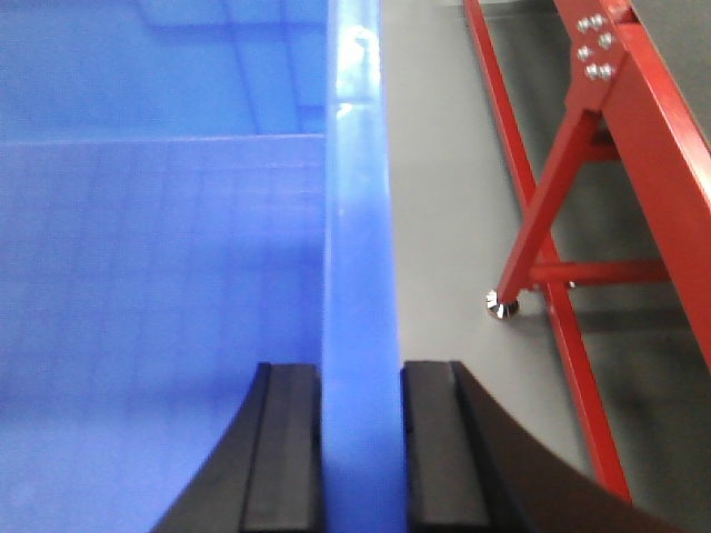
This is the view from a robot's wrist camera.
**Estimate the camera's range to point (213, 514). (in cm) Roughly is fine. Format: JSON**
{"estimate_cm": 7}

**Estimate the camera's range to point (547, 289). (in cm) Roughly is fine. Format: JSON**
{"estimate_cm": 129}

**Estimate the camera's range to point (597, 424). (in cm) Roughly is fine. Format: JSON**
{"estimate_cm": 107}

**Estimate the camera's range to point (277, 395). (in cm) Roughly is fine. Format: JSON**
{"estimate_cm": 10}

**Estimate the camera's range to point (580, 394). (in cm) Roughly is fine. Format: JSON**
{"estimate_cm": 112}

**Estimate the camera's range to point (140, 279). (in cm) Roughly is fine. Format: JSON**
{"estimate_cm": 29}

